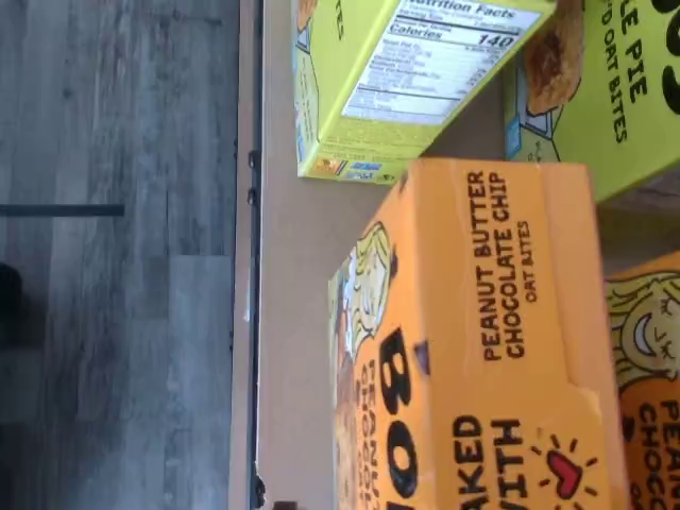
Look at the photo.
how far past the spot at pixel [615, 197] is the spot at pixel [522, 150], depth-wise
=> roughly 6.7 cm
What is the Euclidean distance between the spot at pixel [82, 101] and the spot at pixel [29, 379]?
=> roughly 44.5 cm
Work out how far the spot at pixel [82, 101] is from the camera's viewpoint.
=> roughly 104.1 cm
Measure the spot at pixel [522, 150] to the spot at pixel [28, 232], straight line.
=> roughly 87.6 cm
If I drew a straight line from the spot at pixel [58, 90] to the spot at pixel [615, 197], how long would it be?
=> roughly 101.1 cm
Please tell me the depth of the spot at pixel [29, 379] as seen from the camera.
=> roughly 92.9 cm
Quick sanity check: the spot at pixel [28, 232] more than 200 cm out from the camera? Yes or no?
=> no
